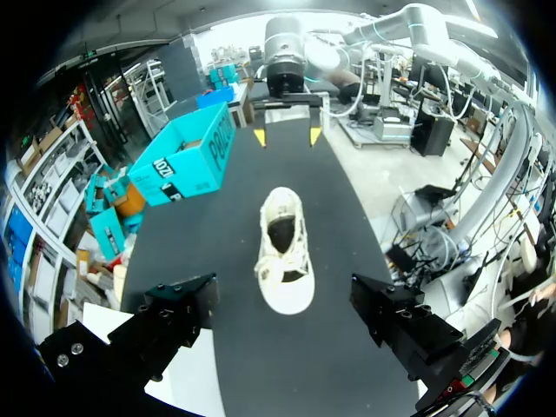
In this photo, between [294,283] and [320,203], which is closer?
[294,283]

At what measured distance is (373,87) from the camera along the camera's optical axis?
8.394 feet

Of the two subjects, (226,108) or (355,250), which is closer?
(355,250)

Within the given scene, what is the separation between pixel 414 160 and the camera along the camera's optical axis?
1650 millimetres

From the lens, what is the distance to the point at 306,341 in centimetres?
26.1

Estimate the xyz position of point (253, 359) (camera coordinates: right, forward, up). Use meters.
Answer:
(-0.058, 0.247, -0.253)

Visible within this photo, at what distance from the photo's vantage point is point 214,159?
0.490 meters

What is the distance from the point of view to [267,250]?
294mm

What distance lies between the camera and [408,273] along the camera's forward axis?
2.813 ft

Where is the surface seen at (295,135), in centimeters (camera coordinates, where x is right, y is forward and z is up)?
(3.8, 66.9, 31.5)

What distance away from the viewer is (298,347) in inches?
10.10

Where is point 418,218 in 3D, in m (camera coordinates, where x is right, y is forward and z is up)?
(0.759, 0.859, -0.016)

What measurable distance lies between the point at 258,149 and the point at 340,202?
0.367m

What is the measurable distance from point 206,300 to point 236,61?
6764mm

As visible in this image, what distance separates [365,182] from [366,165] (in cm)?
26.5

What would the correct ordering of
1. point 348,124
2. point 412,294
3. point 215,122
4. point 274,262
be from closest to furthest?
point 412,294
point 274,262
point 215,122
point 348,124

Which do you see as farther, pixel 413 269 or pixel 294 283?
pixel 413 269

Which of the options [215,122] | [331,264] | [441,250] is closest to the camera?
[331,264]

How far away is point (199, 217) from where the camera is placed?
1.523ft

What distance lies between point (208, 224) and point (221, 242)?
0.075 m

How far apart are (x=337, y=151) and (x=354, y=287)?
1.906 metres

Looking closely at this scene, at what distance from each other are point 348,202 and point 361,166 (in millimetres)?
1391

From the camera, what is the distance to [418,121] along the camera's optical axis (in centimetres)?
153.1
